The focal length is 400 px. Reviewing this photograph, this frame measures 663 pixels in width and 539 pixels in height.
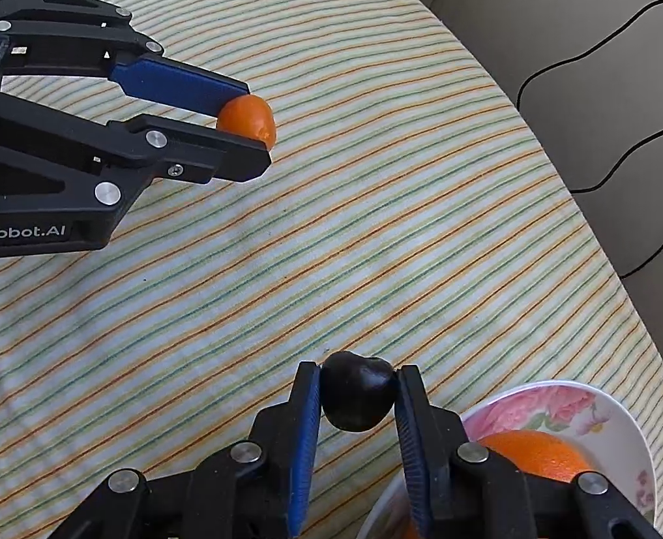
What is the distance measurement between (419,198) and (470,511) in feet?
0.510

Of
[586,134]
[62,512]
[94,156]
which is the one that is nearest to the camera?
[94,156]

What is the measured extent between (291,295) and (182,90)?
94 millimetres

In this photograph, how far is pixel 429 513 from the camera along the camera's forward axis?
0.063 meters

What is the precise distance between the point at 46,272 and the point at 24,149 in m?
0.087

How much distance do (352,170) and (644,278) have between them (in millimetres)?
365

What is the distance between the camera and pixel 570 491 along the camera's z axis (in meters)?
0.061

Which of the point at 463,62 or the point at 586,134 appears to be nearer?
the point at 463,62

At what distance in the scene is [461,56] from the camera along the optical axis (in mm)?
240

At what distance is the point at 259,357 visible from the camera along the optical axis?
15.6 centimetres

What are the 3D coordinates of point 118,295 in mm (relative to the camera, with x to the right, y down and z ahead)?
(-88, 10, 149)

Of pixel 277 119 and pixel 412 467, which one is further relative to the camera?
pixel 277 119

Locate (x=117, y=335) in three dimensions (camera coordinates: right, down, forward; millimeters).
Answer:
(-86, 26, 143)

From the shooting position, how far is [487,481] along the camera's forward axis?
0.064 meters

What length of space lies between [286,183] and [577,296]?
17.1cm

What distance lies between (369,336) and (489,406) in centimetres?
5.8

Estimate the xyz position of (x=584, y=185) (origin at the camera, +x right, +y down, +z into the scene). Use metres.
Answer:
(0.258, -0.087, 0.346)

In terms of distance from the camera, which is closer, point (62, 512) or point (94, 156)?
point (94, 156)

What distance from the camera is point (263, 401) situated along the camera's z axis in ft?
0.495

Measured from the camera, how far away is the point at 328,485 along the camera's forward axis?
144mm

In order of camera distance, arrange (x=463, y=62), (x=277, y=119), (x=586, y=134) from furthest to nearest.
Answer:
(x=586, y=134), (x=463, y=62), (x=277, y=119)

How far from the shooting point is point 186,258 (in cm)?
16.2

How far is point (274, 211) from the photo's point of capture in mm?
177
